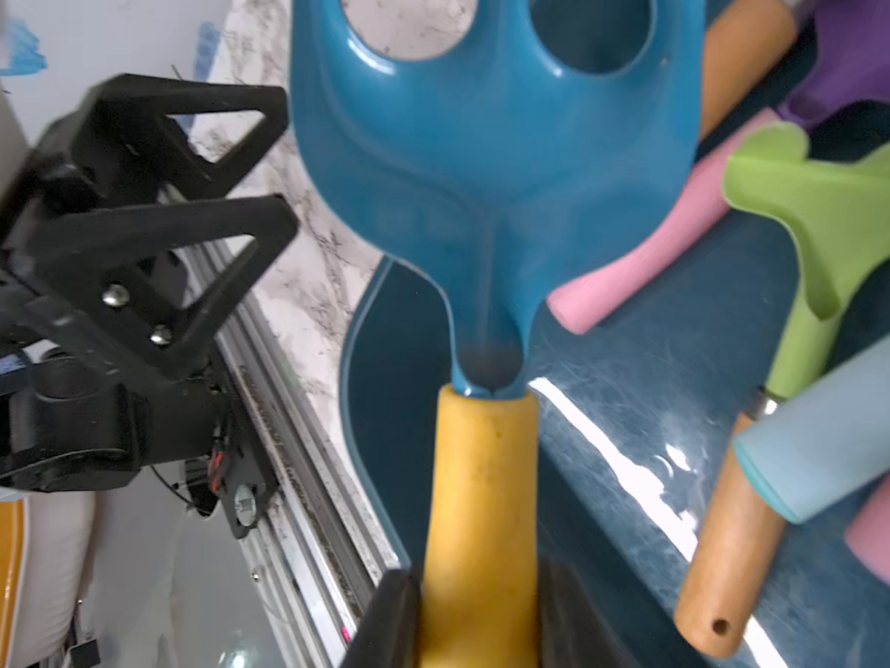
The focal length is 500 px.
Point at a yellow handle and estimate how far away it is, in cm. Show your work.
Location: (478, 635)
Edge pixels: (423, 574), (537, 574)
Apparent span = 537 - 423 = 114 px
Actual span ≈ 1.9 cm
Distance from the camera = focal length × actual span / apparent span = 500 × 1.9 / 114 = 8.3 cm
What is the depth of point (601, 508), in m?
0.218
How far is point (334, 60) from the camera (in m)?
0.082
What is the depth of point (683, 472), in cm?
19.6
